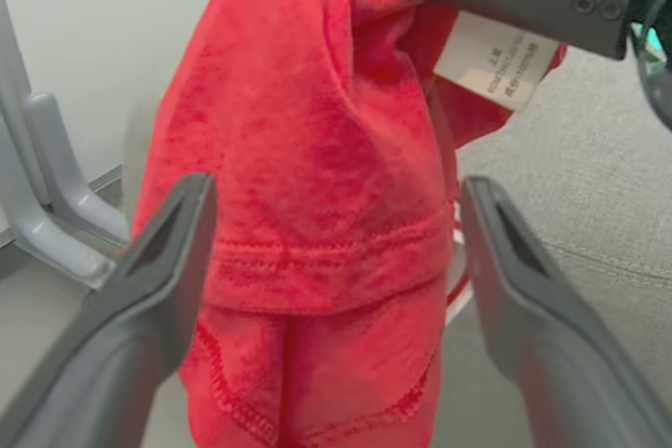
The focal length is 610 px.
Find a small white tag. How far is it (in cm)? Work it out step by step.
Position in the image: (495, 60)
Endpoints: (449, 37), (540, 80)
Span in pixels = √((540 − 449)² + (80 − 37)²) = 101 px
Physical span ≈ 2.6 cm
Depth = focal length × physical span / span in pixels = 610 × 2.6 / 101 = 15.7 cm
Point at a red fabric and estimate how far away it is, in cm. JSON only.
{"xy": [312, 114], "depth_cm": 14.4}
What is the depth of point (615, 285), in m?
0.36
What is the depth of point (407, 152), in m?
0.15
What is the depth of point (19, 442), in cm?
6.1
